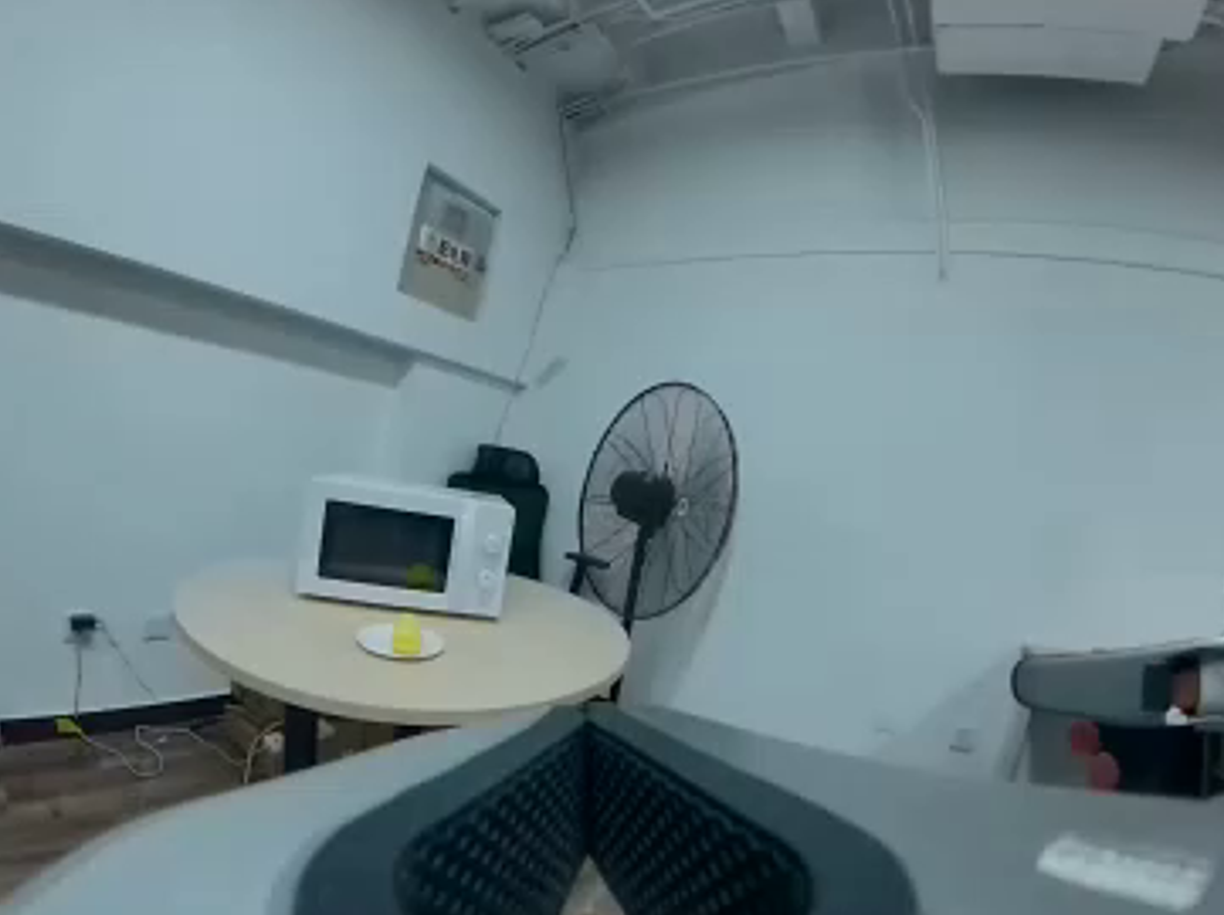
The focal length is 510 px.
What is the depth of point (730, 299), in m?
2.06
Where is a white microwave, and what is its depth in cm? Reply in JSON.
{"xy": [401, 547], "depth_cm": 103.5}
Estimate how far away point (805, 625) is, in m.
1.77
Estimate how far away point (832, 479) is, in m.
1.78
